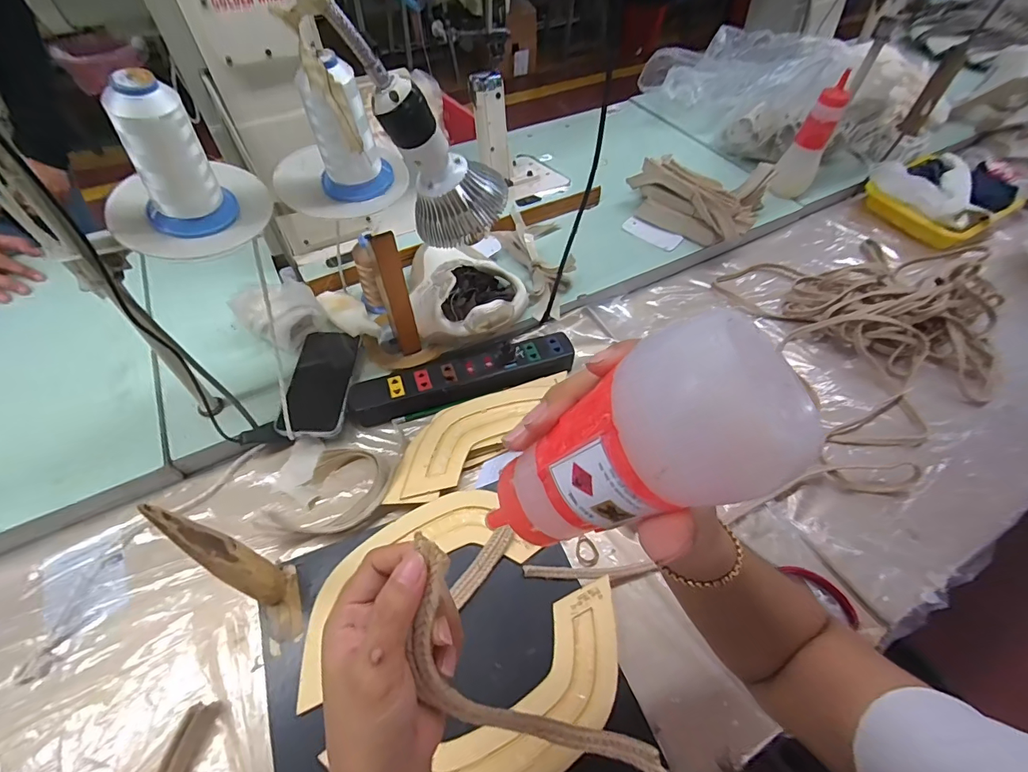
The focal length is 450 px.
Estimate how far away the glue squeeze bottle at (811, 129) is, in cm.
82.1
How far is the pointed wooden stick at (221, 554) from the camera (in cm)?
38.6
